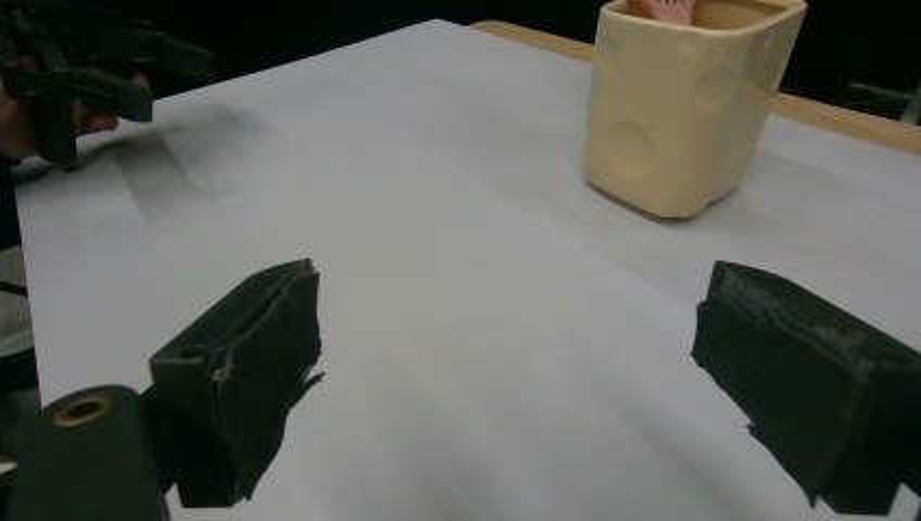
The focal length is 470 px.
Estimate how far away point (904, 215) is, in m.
0.270
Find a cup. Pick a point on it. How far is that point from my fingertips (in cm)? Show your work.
Where the fingertips would meet: pixel (497, 287), depth ≈ 11.2 cm
Cup: pixel (689, 105), depth ≈ 22.9 cm
Forward = object depth - fingertip depth = 22.9 - 11.2 = 11.7 cm
Right of the fingertips ≈ 10.3 cm
Down from the fingertips ≈ -8.2 cm
Straight-line distance = sqrt(forward^2 + right^2 + down^2) = sqrt(11.7^2 + 10.3^2 + (-8.2)^2) = 17.6 cm
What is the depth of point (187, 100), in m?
0.483
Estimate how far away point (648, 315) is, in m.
0.230
